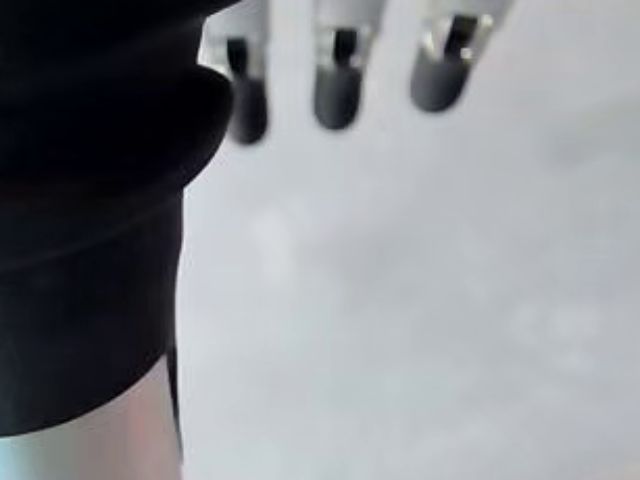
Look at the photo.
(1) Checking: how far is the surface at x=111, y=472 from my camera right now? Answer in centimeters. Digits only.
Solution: 8.4
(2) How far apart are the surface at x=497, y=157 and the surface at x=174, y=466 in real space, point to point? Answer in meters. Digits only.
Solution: 0.215
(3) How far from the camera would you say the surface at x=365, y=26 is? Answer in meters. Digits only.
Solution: 0.163
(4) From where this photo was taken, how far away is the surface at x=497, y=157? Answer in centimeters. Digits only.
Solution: 27.2
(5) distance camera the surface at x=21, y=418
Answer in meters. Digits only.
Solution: 0.073
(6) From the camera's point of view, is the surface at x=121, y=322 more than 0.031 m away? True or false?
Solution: True
